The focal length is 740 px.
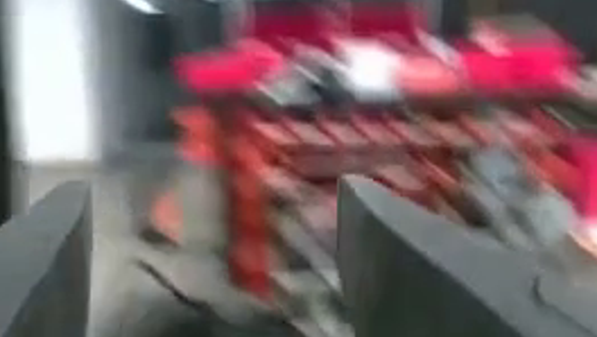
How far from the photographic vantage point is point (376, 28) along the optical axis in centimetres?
459.1

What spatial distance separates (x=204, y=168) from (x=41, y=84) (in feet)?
10.832

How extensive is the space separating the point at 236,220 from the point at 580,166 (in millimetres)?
1117

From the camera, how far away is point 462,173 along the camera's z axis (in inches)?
89.70

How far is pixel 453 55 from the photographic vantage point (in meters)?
2.252

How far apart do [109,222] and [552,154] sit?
11.989ft

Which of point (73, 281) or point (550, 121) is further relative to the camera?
point (550, 121)

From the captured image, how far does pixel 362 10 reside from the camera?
4.589 meters

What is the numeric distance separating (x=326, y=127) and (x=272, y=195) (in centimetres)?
34.3

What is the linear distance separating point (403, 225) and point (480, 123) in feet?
7.268

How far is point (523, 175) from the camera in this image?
88.28 inches

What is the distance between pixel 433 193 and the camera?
2340mm

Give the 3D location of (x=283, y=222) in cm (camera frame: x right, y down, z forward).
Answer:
(-5.8, 17.3, 244.3)

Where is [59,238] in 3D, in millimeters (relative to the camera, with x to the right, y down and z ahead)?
(-27, 8, 79)

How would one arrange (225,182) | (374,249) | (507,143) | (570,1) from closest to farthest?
(374,249) → (507,143) → (225,182) → (570,1)

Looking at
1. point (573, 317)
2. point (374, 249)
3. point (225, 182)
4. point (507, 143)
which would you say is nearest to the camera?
point (573, 317)

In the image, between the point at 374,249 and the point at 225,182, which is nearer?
the point at 374,249

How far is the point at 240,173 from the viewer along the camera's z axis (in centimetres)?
263.1

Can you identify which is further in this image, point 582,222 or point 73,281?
point 582,222

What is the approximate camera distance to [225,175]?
2.701m

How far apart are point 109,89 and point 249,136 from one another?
327.1 centimetres

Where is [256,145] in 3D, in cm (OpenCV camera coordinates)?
(-15.0, -7.9, 253.2)

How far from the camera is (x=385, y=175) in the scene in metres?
2.327
